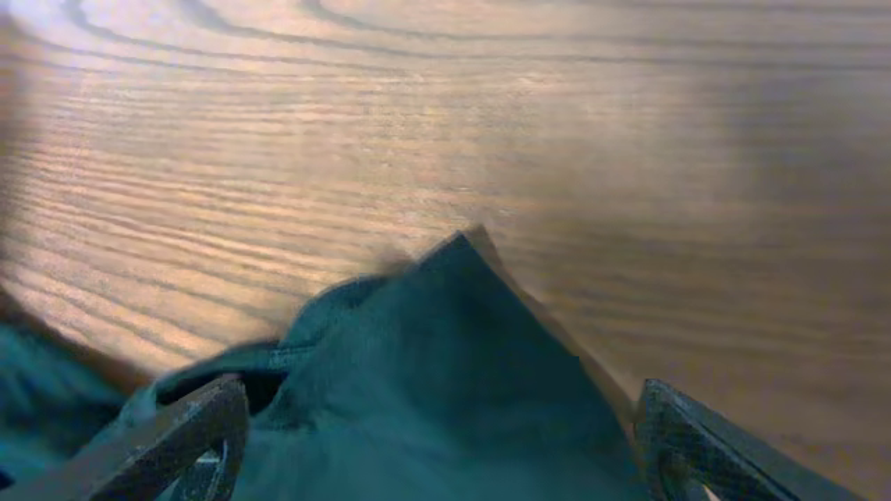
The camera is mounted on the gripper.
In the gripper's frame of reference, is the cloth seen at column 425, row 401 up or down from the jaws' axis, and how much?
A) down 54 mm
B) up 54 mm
A) down 54 mm
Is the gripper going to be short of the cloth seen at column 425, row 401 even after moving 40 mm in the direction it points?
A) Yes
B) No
A) Yes
